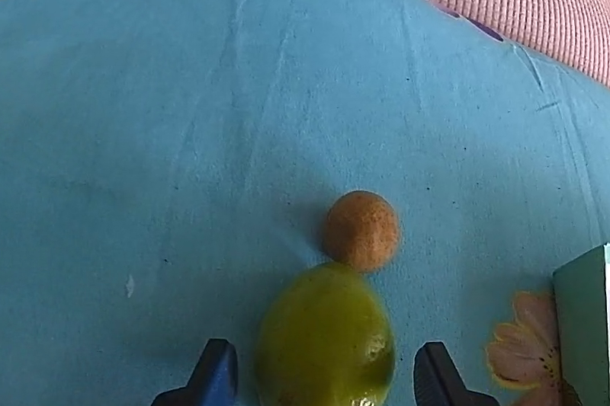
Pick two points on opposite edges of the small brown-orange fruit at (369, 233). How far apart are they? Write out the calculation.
Real size ≈ 2.6 cm
Endpoints: (326, 213), (398, 248)
Size in the image = √((398 − 326)² + (248 − 213)²) = 80 px
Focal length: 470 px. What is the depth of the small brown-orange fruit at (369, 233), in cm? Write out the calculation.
Depth = focal length × real size ÷ size in the image = 470 × 2.6 ÷ 80 = 15.3 cm
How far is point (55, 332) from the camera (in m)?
0.115
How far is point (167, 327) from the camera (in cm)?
12.9
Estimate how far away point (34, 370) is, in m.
0.108
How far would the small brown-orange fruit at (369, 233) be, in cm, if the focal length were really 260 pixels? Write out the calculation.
Depth = focal length × real size ÷ size in the image = 260 × 2.6 ÷ 80 = 8.4 cm
